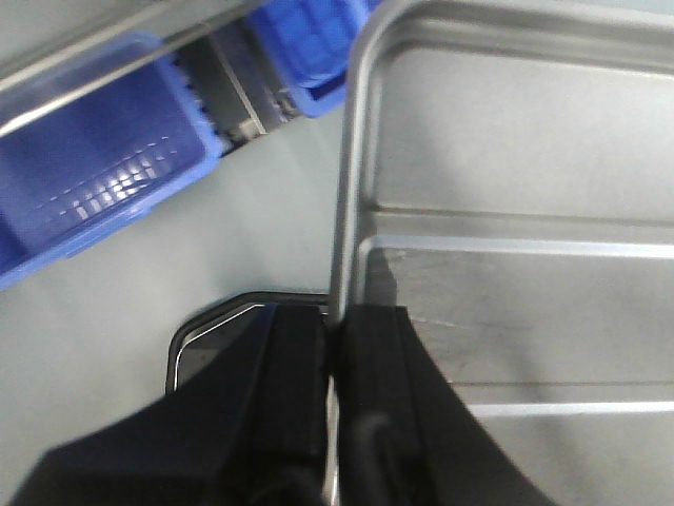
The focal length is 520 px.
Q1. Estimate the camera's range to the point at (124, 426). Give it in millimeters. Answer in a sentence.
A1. The point at (124, 426) sits about 69 millimeters away.

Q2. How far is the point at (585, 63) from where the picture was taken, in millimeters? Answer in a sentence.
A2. The depth is 141 millimeters.

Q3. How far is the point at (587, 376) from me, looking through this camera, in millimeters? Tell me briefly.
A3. Estimated at 153 millimeters.

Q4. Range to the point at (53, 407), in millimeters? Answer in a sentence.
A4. It's about 920 millimeters away.

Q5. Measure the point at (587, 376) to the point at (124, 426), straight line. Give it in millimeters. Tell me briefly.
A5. approx 134 millimeters

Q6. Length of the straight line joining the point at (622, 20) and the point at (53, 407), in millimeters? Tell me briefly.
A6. Roughly 1031 millimeters in a straight line.

